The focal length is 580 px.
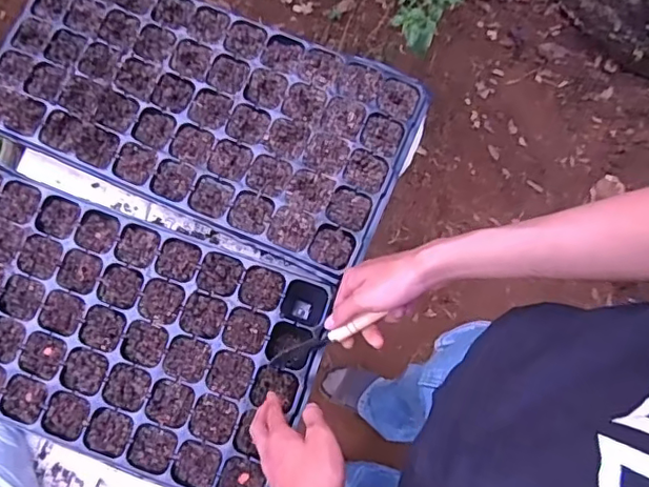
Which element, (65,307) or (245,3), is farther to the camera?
(245,3)

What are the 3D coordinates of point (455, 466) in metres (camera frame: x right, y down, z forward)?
(0.096, 0.167, 0.441)

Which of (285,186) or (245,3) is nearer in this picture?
(285,186)

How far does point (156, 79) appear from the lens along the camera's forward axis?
2.390 feet

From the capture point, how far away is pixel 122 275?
0.660 metres

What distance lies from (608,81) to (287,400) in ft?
5.412

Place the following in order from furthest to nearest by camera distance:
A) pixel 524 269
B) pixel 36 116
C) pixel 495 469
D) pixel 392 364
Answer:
pixel 392 364
pixel 36 116
pixel 524 269
pixel 495 469

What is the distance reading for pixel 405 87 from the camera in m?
0.748

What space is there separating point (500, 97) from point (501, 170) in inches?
9.23

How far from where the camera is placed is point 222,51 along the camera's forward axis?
0.745 m

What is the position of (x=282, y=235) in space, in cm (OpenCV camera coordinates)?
(-5.2, -0.9, 68.1)

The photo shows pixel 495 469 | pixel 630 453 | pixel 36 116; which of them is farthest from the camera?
pixel 36 116

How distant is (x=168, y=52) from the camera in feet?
2.421

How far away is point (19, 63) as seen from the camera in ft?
2.383

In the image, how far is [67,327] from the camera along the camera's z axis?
2.090ft

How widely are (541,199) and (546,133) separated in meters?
0.218

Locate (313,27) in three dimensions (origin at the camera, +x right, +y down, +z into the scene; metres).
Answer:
(-0.039, -0.605, 1.690)

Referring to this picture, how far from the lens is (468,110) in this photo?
180.8cm

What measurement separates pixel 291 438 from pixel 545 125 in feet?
5.191

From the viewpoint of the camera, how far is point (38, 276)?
2.134 ft

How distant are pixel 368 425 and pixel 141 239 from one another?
87.5cm

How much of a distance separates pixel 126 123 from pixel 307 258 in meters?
0.280

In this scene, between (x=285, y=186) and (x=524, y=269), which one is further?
(x=285, y=186)
